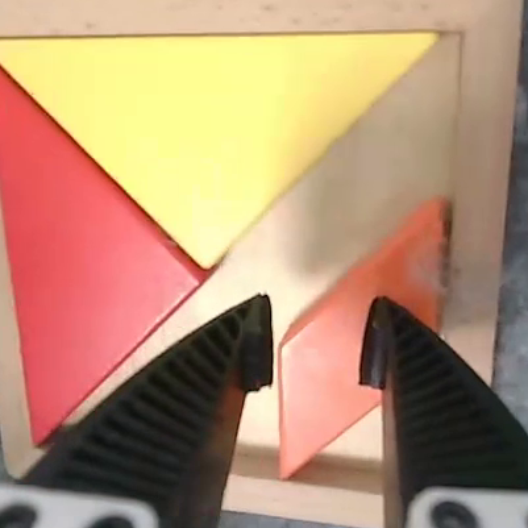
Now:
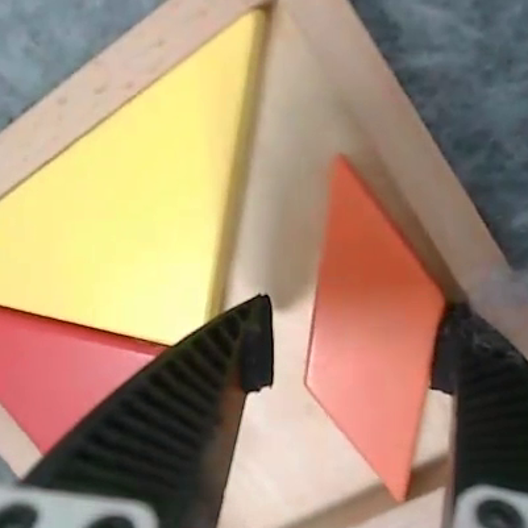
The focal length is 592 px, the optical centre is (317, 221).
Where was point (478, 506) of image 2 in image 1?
on the gripper
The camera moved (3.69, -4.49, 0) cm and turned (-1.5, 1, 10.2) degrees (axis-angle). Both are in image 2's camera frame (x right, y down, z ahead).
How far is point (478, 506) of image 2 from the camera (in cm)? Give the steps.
Match in image 1: it moves with the camera, so can't triangulate
Depth by eye ≈ 7.4 cm
